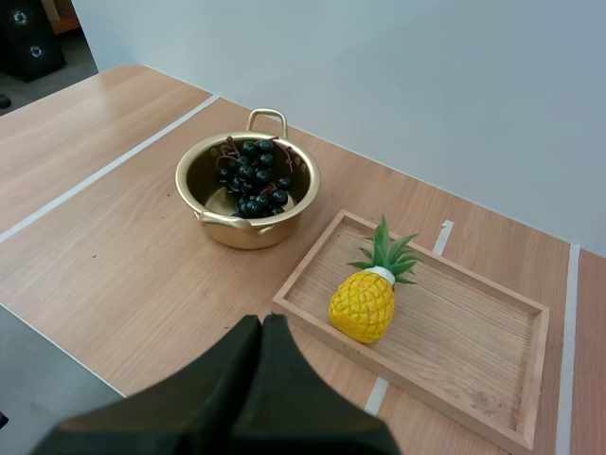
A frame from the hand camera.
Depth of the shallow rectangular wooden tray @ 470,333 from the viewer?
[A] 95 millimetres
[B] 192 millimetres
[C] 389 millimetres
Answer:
[C]
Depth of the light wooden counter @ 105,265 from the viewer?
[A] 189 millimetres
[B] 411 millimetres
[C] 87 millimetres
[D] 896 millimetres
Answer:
[B]
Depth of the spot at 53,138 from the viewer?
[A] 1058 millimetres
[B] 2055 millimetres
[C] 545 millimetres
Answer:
[C]
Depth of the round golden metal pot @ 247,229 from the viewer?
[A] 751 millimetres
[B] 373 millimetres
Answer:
[B]
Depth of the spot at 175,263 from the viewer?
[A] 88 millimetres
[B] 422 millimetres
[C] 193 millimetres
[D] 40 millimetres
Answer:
[B]
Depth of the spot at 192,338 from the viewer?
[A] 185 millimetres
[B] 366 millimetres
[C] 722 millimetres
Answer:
[B]
